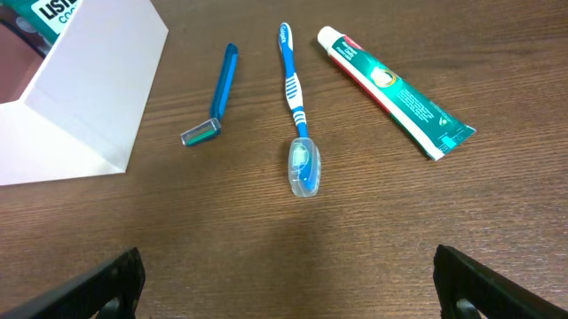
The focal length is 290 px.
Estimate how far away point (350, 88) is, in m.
0.238
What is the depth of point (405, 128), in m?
0.208
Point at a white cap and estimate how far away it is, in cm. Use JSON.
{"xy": [328, 35], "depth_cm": 24.3}
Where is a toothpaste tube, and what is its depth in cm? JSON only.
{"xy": [438, 132], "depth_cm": 19.1}
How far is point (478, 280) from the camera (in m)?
0.073
